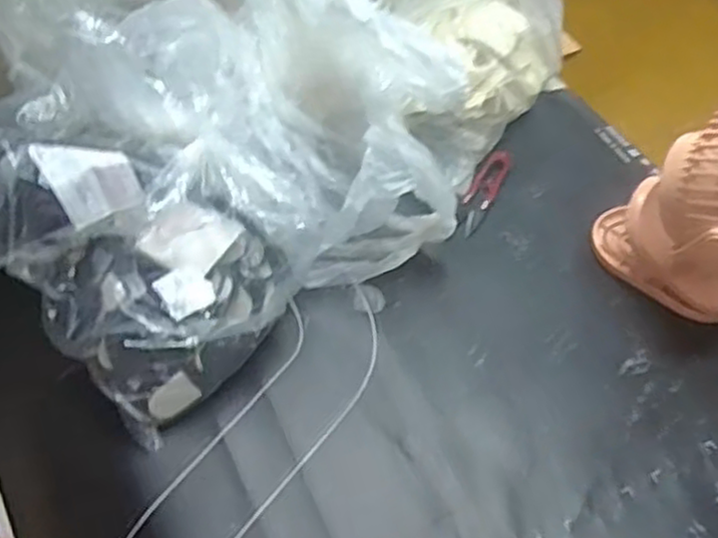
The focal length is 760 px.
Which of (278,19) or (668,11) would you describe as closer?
(278,19)

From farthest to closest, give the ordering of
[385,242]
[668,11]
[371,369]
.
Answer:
1. [668,11]
2. [385,242]
3. [371,369]

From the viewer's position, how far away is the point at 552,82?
2.347ft

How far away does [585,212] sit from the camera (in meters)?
0.616

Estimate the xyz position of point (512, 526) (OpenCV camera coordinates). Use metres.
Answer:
(0.094, 0.155, 0.458)

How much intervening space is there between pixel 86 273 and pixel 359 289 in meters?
0.184

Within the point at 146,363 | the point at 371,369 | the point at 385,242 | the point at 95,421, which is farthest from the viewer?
the point at 95,421

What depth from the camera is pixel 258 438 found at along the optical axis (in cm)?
49.3

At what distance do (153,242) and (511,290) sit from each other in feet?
0.849

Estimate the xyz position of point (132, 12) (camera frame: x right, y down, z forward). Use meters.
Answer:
(-0.154, -0.176, 0.520)

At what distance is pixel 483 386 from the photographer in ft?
1.687

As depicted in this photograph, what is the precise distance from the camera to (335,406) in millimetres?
503

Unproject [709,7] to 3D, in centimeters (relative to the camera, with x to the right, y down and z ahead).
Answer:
(92.8, -69.2, 192.7)

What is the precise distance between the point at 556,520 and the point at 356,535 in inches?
4.81

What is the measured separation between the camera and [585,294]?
1.857 ft

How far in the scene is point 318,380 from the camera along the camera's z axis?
0.519 m

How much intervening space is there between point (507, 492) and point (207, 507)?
0.600 feet

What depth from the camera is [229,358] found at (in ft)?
1.606

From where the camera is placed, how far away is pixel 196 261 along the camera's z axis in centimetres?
48.4

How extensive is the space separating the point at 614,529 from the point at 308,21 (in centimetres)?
40.7

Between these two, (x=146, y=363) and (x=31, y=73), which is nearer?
(x=146, y=363)

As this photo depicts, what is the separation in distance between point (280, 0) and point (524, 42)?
0.218 metres

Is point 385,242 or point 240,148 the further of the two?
point 385,242
